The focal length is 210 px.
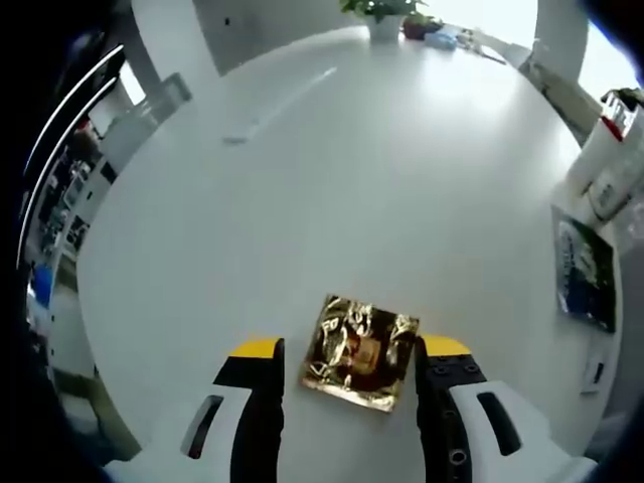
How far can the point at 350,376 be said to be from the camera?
4.45 inches

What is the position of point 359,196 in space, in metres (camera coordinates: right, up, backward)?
(0.014, 0.042, -0.172)

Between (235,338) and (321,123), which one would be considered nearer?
(235,338)

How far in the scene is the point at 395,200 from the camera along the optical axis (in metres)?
0.167

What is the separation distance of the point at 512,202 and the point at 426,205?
0.097 metres

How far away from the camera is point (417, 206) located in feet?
0.532

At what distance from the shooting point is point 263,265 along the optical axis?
15.5cm

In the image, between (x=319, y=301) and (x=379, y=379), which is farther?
(x=319, y=301)

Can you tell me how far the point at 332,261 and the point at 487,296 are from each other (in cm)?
11.6

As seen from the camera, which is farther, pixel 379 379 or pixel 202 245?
pixel 202 245

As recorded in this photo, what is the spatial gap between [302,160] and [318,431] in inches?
9.11

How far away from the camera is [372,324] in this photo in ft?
0.414

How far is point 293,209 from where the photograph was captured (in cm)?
17.4

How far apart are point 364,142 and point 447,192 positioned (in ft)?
0.327

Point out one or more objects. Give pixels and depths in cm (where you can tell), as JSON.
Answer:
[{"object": "potted green plant", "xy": [382, 14]}, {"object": "crinkled gold foil square packet", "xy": [360, 351], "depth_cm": 12.0}, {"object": "dark printed flat card", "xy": [587, 274]}, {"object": "round white table", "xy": [332, 182], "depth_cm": 18.3}]

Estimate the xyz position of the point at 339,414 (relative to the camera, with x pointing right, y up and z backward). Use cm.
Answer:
(-0.2, -10.4, -10.4)

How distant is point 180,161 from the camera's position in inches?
10.00

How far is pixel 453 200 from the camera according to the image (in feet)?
0.530
